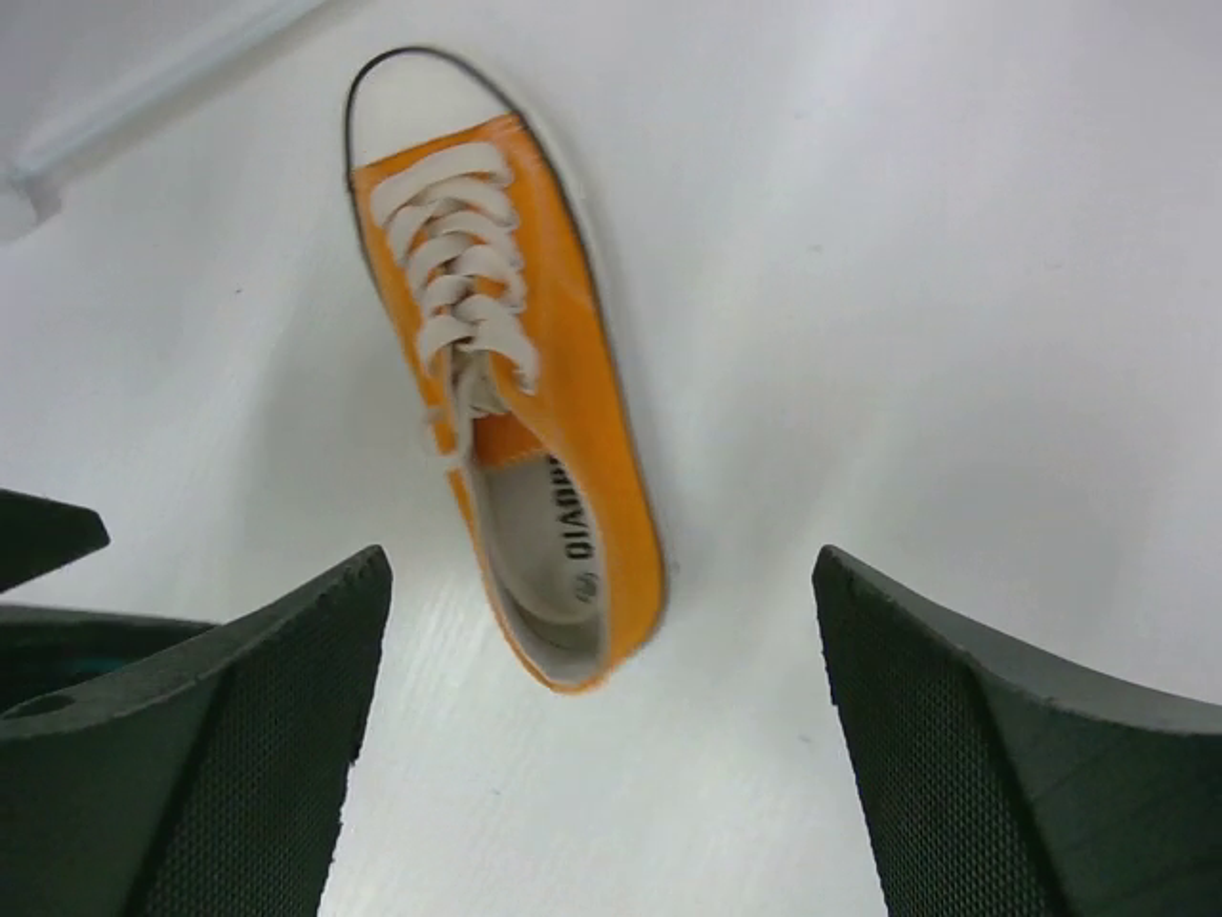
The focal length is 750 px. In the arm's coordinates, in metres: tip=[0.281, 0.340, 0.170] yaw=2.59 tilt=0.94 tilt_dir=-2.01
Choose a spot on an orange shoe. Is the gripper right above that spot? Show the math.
Orange shoe: at (478, 256)
Spot straight below the gripper: (652, 539)
Error right in the image ≈ -0.056 m
Error up in the image ≈ 0.097 m
Image right, in the arm's axes = (cos(yaw), sin(yaw)) = (cos(2.59), sin(2.59)) = (-0.852, 0.524)
Image up, in the arm's axes = (-sin(yaw), cos(yaw)) = (-0.524, -0.852)
Move = error right · image right + error up · image up = -0.056 · (-0.852, 0.524) + 0.097 · (-0.524, -0.852) = (-0.003, -0.112) m
Target = tip + move = (0.281, 0.340) + (-0.003, -0.112) = (0.278, 0.228) m
Length of the move = √((-0.003)² + (-0.112)²) = 0.112 m
Lined up (within 0.02 m)? 0.112 ≥ 0.02, so no
